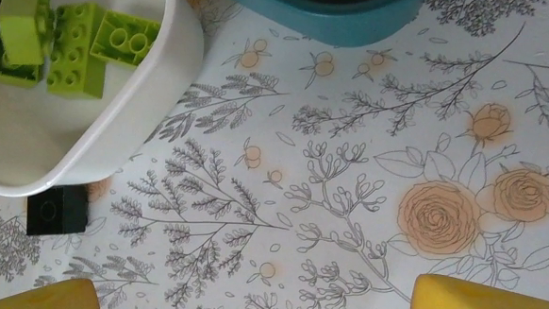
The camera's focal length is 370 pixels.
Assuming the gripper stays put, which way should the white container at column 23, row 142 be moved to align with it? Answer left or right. Right
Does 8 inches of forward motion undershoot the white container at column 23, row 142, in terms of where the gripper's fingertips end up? No
